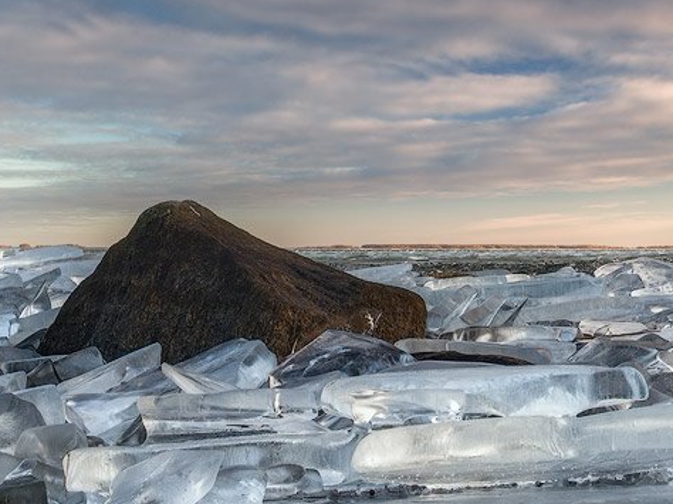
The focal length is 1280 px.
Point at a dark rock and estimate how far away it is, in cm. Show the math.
Location: (216, 293)
Edges: (77, 290), (423, 304)
Apparent span = √((423 - 77)² + (304 - 290)²) = 346 px
True span ≈ 100.1 cm
Distance = focal length × true span / apparent span = 1280 × 100.1 / 346 = 370.3 cm
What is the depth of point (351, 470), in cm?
203.4
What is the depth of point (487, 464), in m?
1.971
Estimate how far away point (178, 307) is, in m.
3.623
